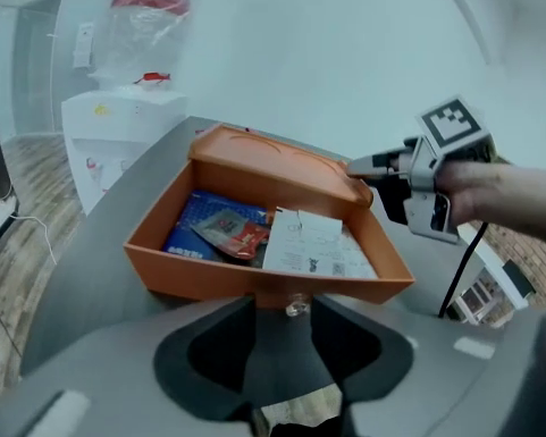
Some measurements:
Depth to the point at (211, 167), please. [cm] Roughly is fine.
Approx. 19 cm
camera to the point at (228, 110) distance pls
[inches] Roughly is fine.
Approx. 24 in
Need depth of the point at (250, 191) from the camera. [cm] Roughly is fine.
Approx. 21 cm
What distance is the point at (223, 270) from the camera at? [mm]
Approx. 113 mm
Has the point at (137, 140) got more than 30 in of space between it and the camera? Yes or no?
No
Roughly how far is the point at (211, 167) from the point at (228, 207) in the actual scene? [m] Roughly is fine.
Approx. 0.05 m
